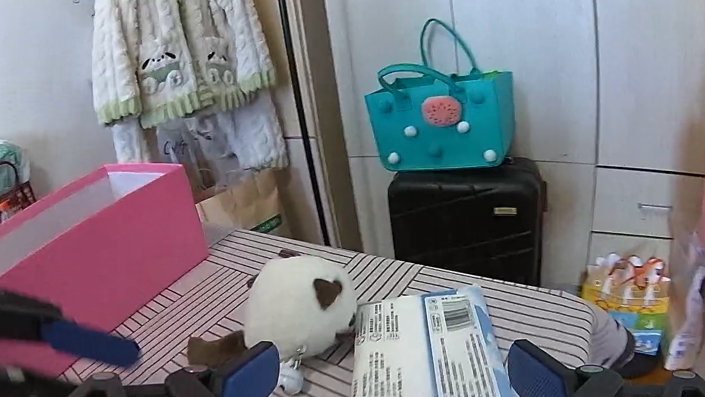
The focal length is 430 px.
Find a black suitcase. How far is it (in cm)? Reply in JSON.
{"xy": [473, 220], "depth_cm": 93.6}
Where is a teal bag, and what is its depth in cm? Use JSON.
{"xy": [432, 120], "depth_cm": 88.8}
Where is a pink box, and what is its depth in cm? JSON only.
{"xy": [103, 244], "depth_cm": 32.6}
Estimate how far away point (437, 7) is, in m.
0.93
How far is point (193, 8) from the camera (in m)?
0.99
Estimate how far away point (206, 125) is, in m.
1.44
